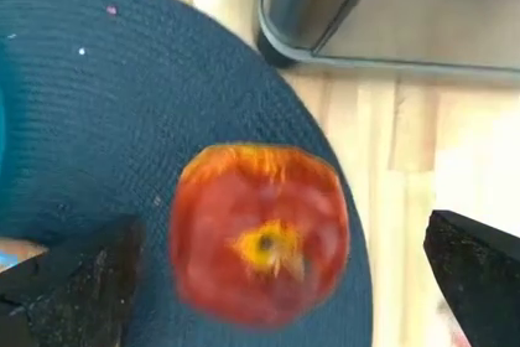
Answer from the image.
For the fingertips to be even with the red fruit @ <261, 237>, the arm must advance 2.9 cm.
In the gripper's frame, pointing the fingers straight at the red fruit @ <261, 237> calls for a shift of 0.7 cm to the left and 2.4 cm down.
